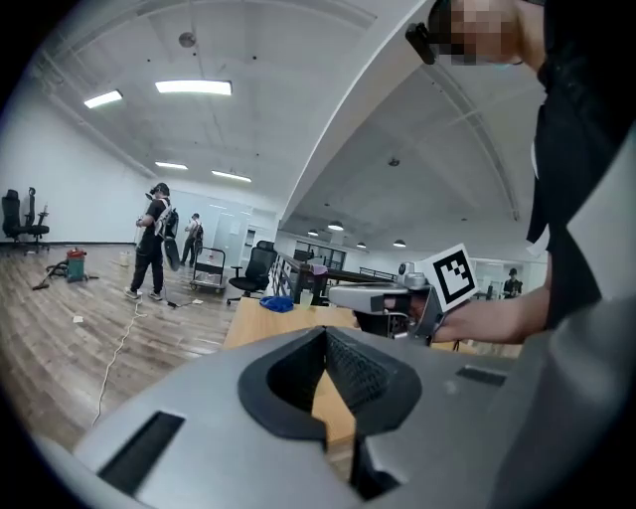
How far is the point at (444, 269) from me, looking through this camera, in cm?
It's about 14.8 cm away.
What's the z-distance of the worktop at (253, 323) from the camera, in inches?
The depth is 22.8 in.
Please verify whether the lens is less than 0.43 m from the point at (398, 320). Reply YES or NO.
YES.
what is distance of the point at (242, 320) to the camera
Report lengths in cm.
Approximately 57.2 cm.
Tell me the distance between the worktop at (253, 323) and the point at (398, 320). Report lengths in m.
About 0.601 m.
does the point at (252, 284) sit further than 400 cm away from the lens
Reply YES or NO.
NO.
